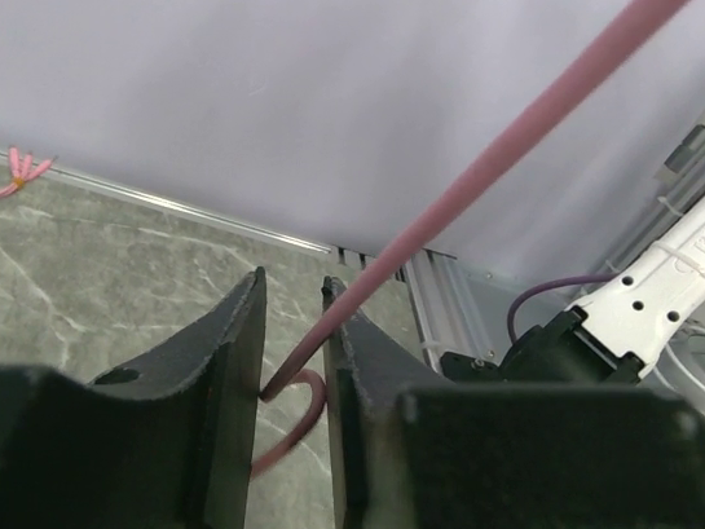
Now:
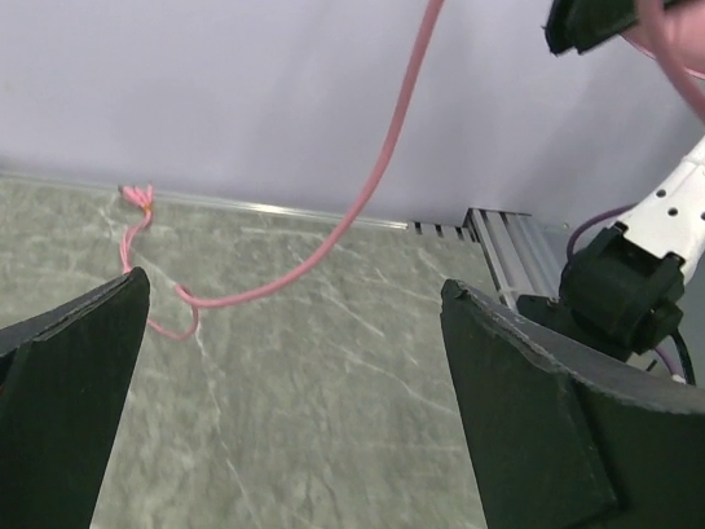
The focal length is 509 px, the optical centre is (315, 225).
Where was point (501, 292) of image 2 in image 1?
[424, 346]
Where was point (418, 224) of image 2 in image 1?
[342, 250]
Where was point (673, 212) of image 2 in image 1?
[638, 306]
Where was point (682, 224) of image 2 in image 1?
[646, 321]
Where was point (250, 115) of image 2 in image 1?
[172, 93]
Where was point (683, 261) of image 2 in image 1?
[643, 365]
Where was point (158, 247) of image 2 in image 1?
[26, 237]
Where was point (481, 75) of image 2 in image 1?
[440, 104]
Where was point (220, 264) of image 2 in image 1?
[106, 272]
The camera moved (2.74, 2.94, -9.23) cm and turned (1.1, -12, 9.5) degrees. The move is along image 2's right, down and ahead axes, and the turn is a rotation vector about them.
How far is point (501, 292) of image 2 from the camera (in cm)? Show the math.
Match in image 1: (424, 346)
Lens distortion: small
With the camera's turn undone = (424, 346) rotated by (-1.1, 12, -9.5) degrees = (564, 335)
Disparity in x = 564 - 501 = 63 px
Pixels from centre = 564 - 315 = 249 px
Depth = (focal length × move right - pixels from centre × move ahead) / disparity = (509 × 2.74 - 249 × (-9.23)) / 63 = (1394.66 - (-2298.27)) / 63 = 3692.93 / 63 = 58.6 cm
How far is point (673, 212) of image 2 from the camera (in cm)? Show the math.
Match in image 1: (638, 306)
Lens distortion: small
With the camera's turn undone = (638, 306) rotated by (-1.1, 12, -9.5) degrees = (827, 257)
Disparity in x = 827 - 673 = 154 px
Pixels from centre = 827 - 315 = 512 px
Depth = (focal length × move right - pixels from centre × move ahead) / disparity = (509 × 2.74 - 512 × (-9.23)) / 154 = (1394.66 - (-4725.76)) / 154 = 6120.42 / 154 = 39.7 cm
